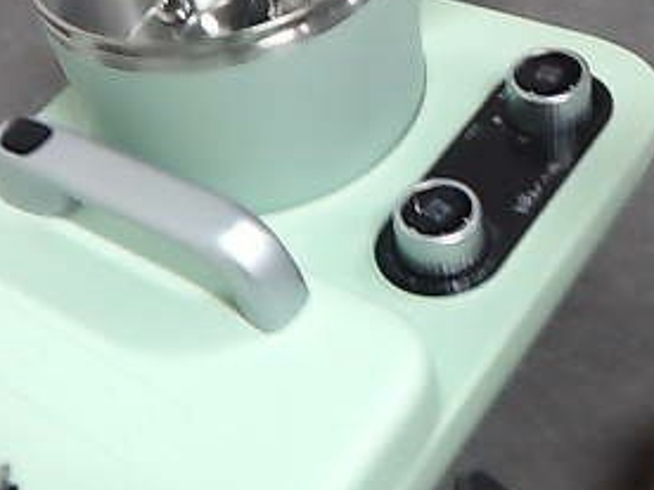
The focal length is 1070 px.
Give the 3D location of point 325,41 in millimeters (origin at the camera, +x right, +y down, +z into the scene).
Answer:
(-1, -74, 391)

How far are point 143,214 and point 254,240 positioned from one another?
0.137ft

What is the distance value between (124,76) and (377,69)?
0.322ft

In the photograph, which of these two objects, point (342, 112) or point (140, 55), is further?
point (342, 112)

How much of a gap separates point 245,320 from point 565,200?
0.449ft

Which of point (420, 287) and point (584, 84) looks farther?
point (584, 84)

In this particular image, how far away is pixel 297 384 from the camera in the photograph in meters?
0.349

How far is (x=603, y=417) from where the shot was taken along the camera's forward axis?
1.393 ft

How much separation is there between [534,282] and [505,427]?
0.065 meters

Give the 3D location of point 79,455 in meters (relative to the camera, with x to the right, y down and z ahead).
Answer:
(-0.081, 0.069, 0.345)

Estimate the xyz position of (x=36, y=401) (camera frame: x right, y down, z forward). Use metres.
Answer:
(-0.100, 0.054, 0.363)

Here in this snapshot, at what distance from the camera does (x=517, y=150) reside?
1.447 ft

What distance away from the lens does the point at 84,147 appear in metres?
0.383

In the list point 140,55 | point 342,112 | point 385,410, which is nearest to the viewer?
point 385,410

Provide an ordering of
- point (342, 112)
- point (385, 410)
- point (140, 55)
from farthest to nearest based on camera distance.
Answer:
point (342, 112) > point (140, 55) > point (385, 410)

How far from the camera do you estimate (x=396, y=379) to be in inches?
13.62

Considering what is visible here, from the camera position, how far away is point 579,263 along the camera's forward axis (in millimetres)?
421

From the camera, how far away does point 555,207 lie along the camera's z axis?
1.380ft

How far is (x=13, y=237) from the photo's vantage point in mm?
417

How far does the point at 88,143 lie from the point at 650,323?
0.774ft

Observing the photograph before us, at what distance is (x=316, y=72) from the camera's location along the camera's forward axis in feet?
1.306
